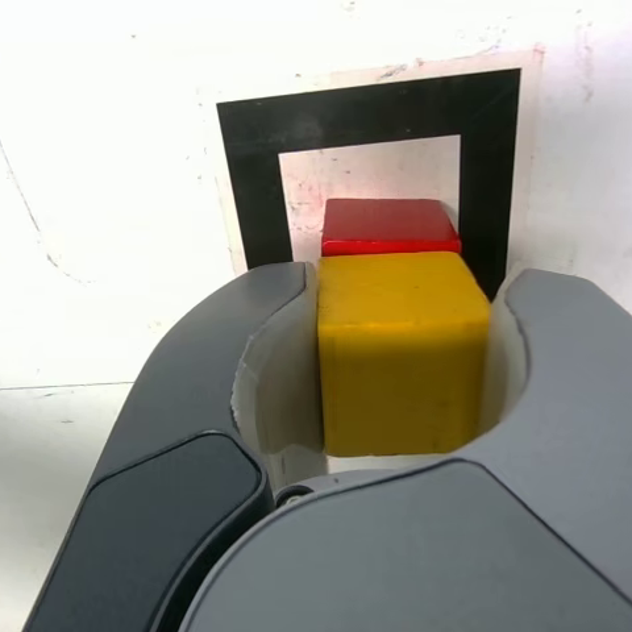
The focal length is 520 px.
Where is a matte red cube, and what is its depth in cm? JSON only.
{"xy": [360, 227], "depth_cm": 15.9}
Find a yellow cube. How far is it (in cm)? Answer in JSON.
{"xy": [403, 319], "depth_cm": 11.4}
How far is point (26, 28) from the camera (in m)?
0.16
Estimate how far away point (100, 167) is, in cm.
18.1
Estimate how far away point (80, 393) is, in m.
0.23
